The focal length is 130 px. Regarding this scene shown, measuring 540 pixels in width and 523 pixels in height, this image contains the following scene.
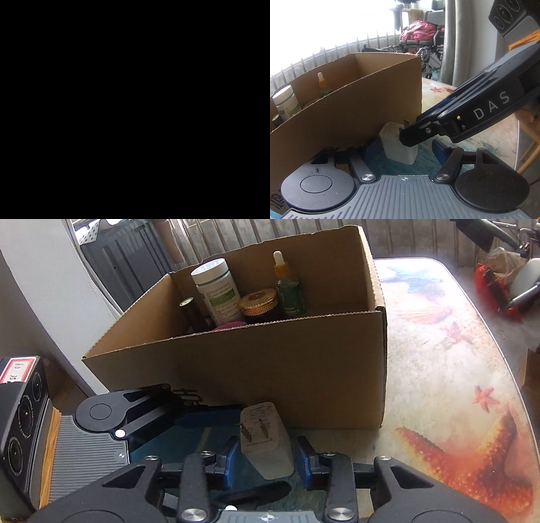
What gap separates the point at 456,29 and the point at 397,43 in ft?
3.945

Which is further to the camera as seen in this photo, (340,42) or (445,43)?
(340,42)

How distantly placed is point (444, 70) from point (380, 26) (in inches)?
46.94

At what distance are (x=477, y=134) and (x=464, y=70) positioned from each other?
3.135 feet

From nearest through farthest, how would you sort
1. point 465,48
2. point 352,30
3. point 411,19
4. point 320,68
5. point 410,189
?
point 410,189 < point 320,68 < point 465,48 < point 352,30 < point 411,19

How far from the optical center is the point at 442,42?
111.7cm

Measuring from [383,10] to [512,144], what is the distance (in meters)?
2.028

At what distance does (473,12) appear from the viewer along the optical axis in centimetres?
72.1

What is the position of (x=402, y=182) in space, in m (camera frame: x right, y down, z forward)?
(-0.002, 0.037, 0.057)

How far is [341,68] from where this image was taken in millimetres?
262

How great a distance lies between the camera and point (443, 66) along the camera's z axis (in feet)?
3.707

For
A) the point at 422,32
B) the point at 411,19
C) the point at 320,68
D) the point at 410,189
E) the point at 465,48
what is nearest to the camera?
the point at 410,189

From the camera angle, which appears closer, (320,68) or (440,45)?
(320,68)

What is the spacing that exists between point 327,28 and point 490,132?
70.60 inches

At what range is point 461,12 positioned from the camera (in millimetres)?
726

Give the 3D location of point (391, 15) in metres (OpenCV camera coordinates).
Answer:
(-0.236, -1.460, 1.523)

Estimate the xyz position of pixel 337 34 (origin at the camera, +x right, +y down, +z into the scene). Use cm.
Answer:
(-88.5, -96.7, 121.8)

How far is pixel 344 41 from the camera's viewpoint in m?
1.325

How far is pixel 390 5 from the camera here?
1.445 m

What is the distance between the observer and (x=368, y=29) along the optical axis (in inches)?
56.86

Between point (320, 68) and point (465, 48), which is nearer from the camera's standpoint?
point (320, 68)

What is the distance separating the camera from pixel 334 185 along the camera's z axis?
0.048 metres

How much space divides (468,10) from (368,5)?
1386 mm
